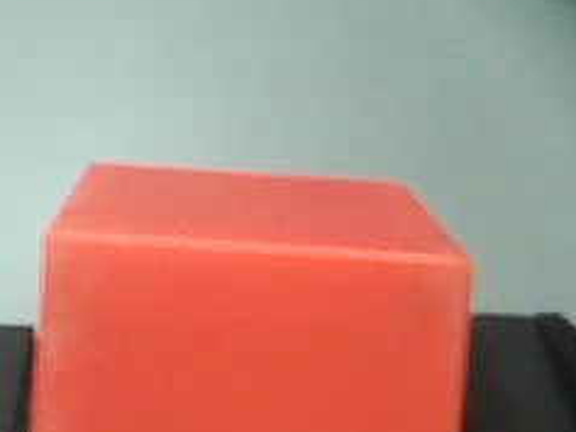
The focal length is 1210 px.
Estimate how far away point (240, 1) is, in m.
1.45
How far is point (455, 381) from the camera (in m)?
0.09
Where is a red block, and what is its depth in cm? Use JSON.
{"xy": [257, 338], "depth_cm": 8.9}
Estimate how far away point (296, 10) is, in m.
1.34
